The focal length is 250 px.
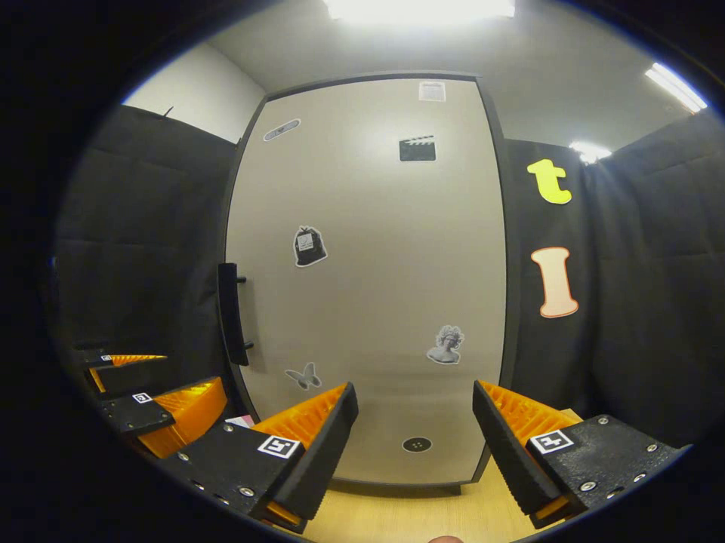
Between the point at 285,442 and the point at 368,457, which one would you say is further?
the point at 368,457

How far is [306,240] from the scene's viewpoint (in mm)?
293

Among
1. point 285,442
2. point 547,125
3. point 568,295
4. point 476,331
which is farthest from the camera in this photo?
point 547,125

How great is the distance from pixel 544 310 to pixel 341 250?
2.928 feet

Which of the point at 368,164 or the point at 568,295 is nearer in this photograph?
the point at 368,164

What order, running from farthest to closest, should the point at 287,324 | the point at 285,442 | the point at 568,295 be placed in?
the point at 568,295 → the point at 287,324 → the point at 285,442

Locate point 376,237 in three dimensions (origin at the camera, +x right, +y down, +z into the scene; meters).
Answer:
(0.015, -0.045, 0.275)

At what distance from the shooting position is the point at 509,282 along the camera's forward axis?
0.238m

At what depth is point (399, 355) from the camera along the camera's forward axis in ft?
0.885

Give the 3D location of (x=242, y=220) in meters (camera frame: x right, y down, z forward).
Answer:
(-0.180, -0.083, 0.318)

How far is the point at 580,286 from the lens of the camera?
63.4 cm

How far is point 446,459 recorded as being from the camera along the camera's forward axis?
0.857ft

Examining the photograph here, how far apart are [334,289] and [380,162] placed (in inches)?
7.31

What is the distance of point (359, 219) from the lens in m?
0.279

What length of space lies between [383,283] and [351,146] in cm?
21.0

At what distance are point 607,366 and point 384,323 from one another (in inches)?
36.68

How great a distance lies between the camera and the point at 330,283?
0.286m

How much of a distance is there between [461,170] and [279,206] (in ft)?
0.779

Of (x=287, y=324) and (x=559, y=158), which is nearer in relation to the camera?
(x=287, y=324)

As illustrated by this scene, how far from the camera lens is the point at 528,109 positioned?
0.869 meters

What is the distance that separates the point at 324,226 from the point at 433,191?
13.7 cm

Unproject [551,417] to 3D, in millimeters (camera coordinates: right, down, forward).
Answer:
(86, 82, 68)

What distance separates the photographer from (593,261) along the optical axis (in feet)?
1.949
